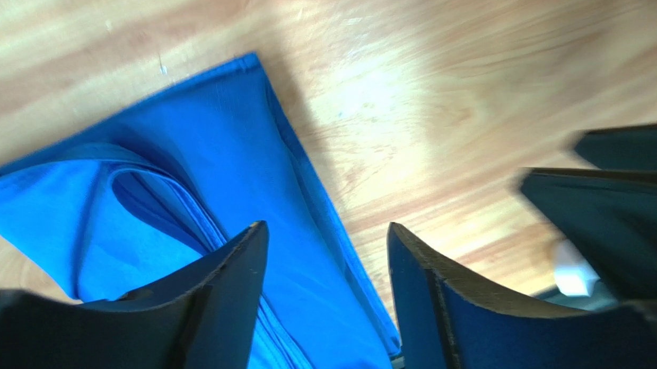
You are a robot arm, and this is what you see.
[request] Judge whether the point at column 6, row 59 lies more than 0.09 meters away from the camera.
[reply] yes
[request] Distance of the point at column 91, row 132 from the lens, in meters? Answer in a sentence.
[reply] From where the picture was taken, the point at column 91, row 132 is about 0.173 meters away.
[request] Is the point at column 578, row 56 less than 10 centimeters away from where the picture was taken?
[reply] no
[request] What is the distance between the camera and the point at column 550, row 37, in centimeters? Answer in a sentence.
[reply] Along the camera's viewing axis, the point at column 550, row 37 is 19.0 centimeters out.
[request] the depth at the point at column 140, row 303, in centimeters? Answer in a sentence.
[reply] The point at column 140, row 303 lies at roughly 6.2 centimeters from the camera.
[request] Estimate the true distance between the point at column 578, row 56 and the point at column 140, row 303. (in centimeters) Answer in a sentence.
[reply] The direct distance between the point at column 578, row 56 and the point at column 140, row 303 works out to 24.4 centimeters.
